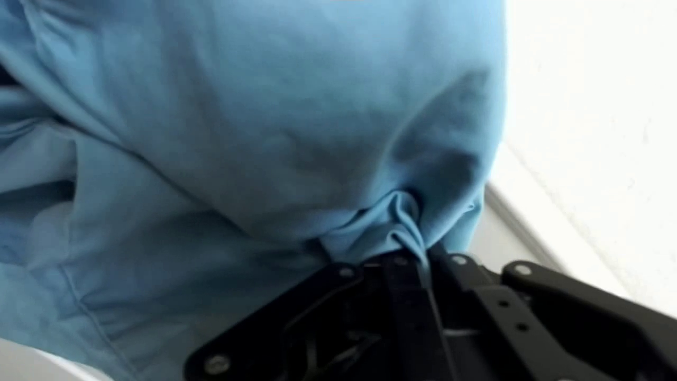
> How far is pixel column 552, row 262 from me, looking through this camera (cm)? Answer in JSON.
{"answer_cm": 29.6}
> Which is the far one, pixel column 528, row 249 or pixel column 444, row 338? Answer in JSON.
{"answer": "pixel column 528, row 249"}
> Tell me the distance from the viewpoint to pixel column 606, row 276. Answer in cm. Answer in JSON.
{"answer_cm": 30.5}
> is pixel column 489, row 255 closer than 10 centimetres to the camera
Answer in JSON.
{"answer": false}
